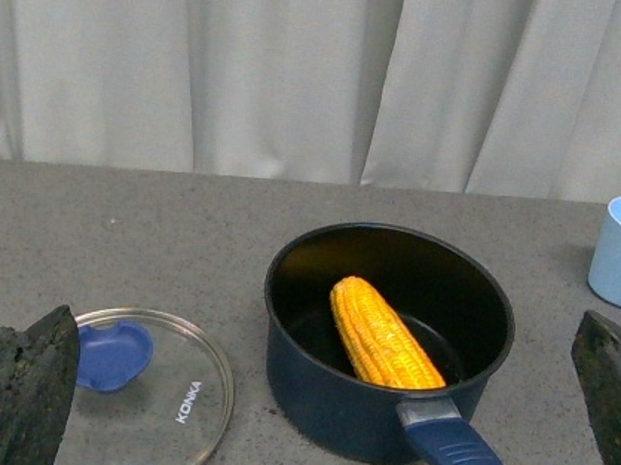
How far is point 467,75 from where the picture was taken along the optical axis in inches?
25.55

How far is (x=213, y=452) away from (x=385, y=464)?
11.5 centimetres

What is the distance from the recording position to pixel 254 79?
2.111 feet

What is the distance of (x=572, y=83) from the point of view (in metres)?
0.634

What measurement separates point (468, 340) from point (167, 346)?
0.770 feet

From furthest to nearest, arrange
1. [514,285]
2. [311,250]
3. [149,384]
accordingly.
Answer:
[514,285] > [311,250] > [149,384]

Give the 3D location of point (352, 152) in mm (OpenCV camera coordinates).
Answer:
(48, -93, 693)

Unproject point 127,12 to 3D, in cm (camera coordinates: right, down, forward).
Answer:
(-18.7, -22.4, 58.5)

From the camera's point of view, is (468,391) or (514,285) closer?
(468,391)

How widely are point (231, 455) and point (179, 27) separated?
0.422 metres

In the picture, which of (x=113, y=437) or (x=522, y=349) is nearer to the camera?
(x=113, y=437)

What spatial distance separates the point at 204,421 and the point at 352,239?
0.181 meters

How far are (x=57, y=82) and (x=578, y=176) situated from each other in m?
0.612

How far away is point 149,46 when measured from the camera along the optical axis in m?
0.606

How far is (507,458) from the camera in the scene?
1.385 ft

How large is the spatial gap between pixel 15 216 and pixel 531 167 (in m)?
0.575

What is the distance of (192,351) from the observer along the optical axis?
0.465m

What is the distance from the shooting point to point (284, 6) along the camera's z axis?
0.594m

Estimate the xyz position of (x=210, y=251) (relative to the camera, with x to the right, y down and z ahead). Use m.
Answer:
(-0.099, 0.019, 0.579)

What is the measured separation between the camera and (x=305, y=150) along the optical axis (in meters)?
0.686

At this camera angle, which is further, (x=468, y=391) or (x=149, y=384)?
(x=149, y=384)

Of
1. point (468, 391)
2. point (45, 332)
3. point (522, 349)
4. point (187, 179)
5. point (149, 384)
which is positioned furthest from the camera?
point (187, 179)

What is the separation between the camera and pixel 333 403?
37.2 centimetres
